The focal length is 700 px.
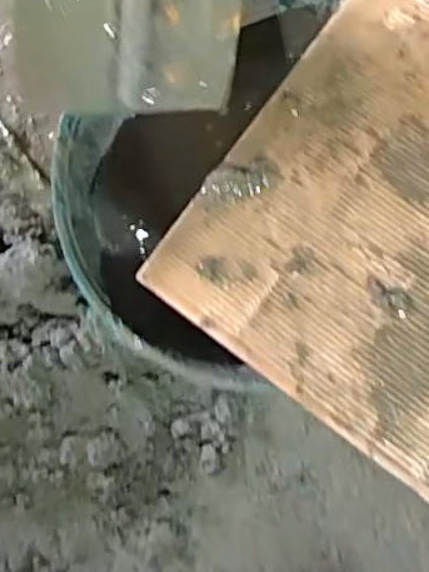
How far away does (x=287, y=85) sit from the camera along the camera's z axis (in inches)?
19.49

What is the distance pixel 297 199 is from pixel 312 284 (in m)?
0.060

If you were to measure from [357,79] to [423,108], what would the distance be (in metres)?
0.051

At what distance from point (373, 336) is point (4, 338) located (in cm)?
43.3

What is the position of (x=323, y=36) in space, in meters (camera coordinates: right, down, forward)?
(0.080, -0.184, 0.497)

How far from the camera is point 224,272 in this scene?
0.489 m

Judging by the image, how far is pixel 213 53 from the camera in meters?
0.479

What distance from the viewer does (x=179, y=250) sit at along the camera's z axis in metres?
0.488

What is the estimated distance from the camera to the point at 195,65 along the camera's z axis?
480 millimetres

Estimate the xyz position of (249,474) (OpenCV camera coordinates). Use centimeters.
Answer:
(3.7, 20.7, 82.8)

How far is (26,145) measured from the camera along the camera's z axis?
2.712 feet

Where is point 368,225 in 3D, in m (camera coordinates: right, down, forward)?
(0.106, -0.044, 0.492)

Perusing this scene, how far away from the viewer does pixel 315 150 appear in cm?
49.3

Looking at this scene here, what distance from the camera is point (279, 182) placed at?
0.489m

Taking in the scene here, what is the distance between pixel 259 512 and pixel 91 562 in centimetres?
19.8

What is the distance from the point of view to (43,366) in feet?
2.452
